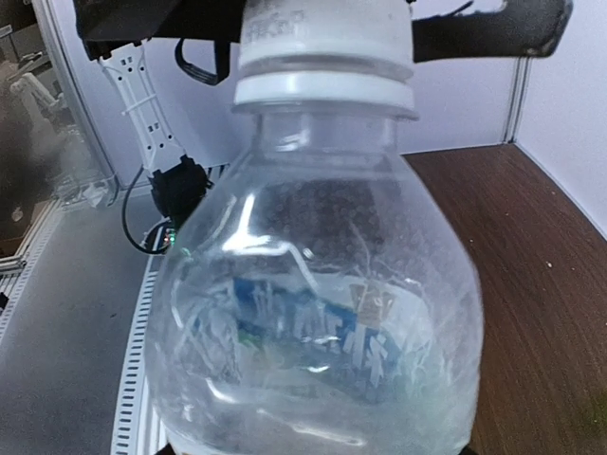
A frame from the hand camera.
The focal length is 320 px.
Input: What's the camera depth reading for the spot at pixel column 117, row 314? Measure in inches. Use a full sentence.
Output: In camera coordinates, the spot at pixel column 117, row 314 has a depth of 17.1 inches.
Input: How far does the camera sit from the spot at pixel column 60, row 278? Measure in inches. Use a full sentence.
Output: The spot at pixel column 60, row 278 sits 19.7 inches from the camera.
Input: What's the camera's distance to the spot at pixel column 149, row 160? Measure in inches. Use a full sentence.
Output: The camera depth at the spot at pixel column 149, row 160 is 16.4 inches.
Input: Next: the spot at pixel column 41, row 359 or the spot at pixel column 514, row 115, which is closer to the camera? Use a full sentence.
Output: Checking the spot at pixel column 41, row 359 against the spot at pixel column 514, row 115, the one with less depth is the spot at pixel column 41, row 359.
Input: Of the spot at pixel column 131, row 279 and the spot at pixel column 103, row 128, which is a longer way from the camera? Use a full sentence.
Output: Between the spot at pixel column 103, row 128 and the spot at pixel column 131, row 279, the one that lies farther from the camera is the spot at pixel column 103, row 128.
